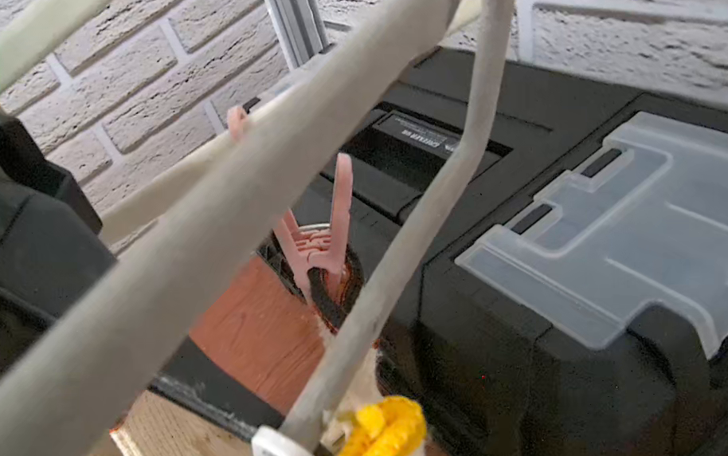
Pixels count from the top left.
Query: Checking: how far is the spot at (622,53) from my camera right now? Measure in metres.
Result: About 0.341 m.
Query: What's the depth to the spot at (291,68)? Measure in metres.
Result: About 0.676 m.
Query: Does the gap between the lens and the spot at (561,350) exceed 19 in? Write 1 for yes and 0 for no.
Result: 0
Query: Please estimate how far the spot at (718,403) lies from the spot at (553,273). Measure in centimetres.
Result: About 8.3 cm.
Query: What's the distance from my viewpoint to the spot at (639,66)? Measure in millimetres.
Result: About 336 mm.
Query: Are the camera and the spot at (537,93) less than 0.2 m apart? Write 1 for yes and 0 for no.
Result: 0
